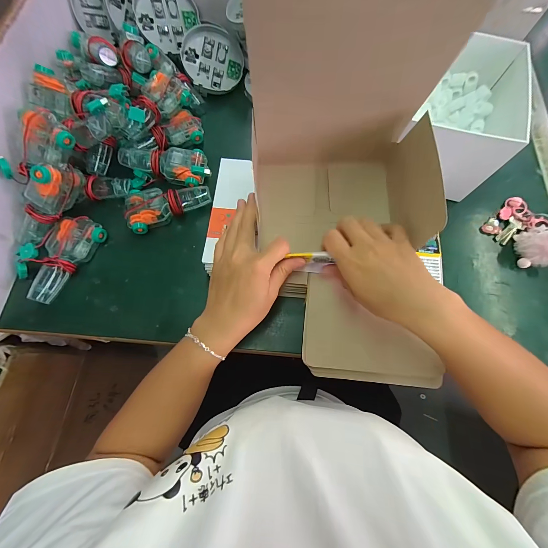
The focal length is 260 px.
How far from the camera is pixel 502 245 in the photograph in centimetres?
38.6

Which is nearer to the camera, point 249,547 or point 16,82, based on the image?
point 249,547

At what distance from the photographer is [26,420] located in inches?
20.45

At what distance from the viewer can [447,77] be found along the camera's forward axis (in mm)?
401

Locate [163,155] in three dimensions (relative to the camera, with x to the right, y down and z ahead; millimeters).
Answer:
(-166, -178, 391)

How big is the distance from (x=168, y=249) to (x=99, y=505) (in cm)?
28.2

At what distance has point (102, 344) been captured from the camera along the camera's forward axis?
2.299 ft

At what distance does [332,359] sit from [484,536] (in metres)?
0.186

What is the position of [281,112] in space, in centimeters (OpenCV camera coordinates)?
(1.0, -20.6, 33.1)

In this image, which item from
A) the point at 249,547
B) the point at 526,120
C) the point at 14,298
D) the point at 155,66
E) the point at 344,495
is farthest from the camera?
the point at 155,66

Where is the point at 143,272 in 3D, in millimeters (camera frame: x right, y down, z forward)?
(-185, -2, 368)

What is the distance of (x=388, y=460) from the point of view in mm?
190

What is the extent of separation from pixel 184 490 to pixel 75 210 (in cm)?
38.8

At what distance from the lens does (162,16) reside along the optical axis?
44.6 cm

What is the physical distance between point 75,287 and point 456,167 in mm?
571

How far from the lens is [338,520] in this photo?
159 millimetres

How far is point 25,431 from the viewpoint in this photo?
0.519 m

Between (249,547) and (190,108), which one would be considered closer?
(249,547)

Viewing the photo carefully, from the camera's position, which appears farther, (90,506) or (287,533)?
(90,506)

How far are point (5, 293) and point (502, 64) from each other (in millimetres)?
768

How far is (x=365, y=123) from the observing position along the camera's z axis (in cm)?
29.6

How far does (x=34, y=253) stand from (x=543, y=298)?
27.46 inches

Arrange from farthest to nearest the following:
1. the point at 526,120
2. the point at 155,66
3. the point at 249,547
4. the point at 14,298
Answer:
the point at 155,66 > the point at 14,298 > the point at 526,120 > the point at 249,547
